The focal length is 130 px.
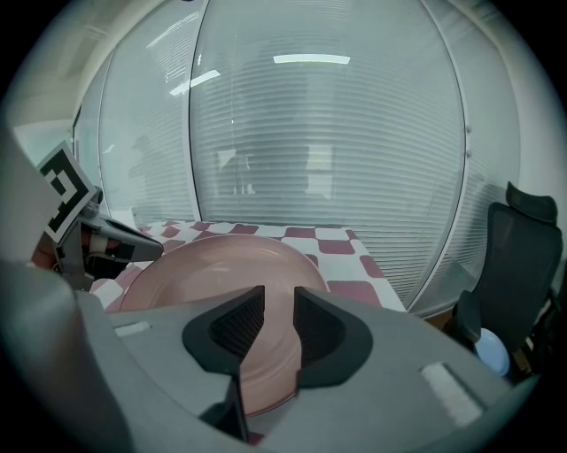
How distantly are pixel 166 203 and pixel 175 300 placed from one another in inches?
21.33

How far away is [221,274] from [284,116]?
43.0cm

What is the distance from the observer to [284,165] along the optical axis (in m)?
0.39

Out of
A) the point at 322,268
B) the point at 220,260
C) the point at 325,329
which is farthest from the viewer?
the point at 322,268

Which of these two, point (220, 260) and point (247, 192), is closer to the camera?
point (220, 260)

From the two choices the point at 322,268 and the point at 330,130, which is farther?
the point at 330,130

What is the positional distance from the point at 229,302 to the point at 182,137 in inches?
21.79

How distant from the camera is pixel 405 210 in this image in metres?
0.38

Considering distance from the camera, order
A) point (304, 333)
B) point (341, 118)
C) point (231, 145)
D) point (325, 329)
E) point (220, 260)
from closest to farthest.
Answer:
point (325, 329) → point (304, 333) → point (220, 260) → point (341, 118) → point (231, 145)

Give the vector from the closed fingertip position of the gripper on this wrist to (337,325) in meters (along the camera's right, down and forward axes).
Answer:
(0.035, 0.000, -0.049)

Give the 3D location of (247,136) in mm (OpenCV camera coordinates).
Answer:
(-115, -273, 363)

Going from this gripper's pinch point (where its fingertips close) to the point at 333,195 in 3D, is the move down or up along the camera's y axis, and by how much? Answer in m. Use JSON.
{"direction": "up", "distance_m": 0.144}

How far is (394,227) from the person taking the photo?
1.352 feet

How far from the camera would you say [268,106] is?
31.8 centimetres

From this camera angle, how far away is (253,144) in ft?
1.22

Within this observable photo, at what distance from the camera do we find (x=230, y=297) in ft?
0.27

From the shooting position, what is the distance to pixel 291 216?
0.45 m

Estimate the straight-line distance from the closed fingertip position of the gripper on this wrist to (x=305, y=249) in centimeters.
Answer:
20.5

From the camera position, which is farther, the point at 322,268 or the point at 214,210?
the point at 214,210

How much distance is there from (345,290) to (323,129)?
0.41 meters

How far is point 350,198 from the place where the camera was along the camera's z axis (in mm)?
399

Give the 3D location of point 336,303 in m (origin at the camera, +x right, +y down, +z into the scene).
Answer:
(0.033, 0.050, 0.075)

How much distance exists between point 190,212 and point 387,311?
62.9cm

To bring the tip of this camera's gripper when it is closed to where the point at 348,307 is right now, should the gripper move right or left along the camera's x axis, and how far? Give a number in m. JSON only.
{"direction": "right", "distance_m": 0.045}

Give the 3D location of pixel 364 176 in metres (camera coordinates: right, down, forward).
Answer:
(0.247, -0.149, 0.366)

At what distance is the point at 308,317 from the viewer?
8.3cm

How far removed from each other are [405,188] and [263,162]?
1.577 ft
